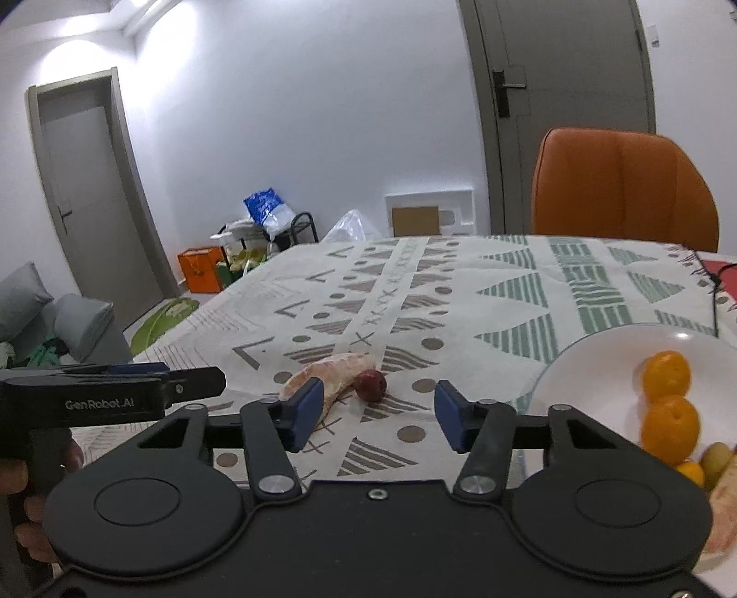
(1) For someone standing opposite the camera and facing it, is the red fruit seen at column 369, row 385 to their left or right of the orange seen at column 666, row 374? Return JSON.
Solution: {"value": "right"}
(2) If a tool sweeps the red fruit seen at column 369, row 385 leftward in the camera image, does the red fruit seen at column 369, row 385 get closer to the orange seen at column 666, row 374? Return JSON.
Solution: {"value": "no"}
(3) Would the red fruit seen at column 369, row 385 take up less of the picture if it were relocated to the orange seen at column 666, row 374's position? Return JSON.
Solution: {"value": "no"}
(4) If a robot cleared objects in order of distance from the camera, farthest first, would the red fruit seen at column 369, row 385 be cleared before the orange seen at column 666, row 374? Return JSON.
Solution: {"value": "yes"}
